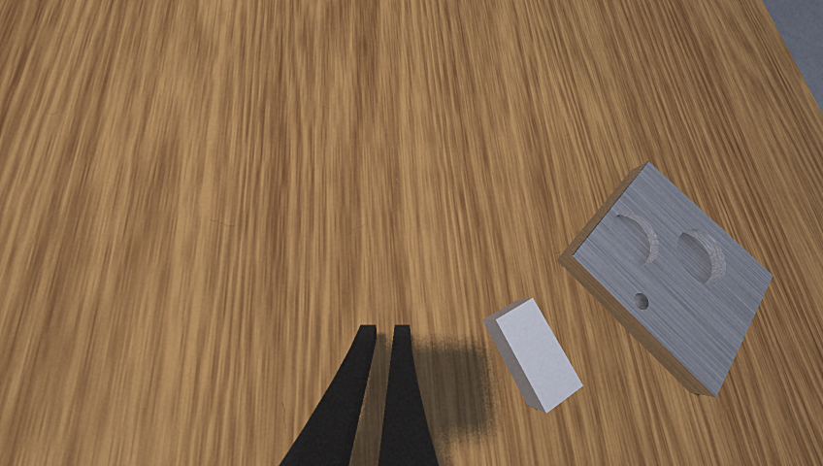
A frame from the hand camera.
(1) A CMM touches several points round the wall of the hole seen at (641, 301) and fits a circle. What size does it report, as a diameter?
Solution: 1 cm
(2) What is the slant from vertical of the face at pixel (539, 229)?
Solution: 90 degrees
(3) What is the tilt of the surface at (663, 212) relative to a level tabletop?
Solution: 0 degrees
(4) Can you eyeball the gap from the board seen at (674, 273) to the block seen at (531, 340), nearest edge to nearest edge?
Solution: 4 cm
